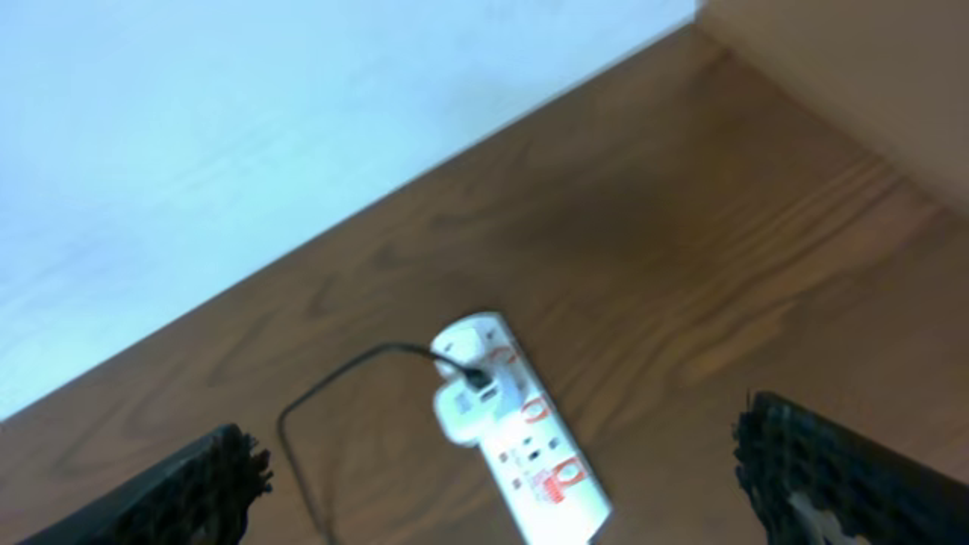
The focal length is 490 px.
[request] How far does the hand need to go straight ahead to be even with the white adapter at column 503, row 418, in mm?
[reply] Roughly 230 mm.
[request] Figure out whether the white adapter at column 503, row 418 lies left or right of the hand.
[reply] Easy: right.
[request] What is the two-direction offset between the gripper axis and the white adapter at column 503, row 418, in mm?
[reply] It's 17 mm to the right and 194 mm down in the gripper's frame.
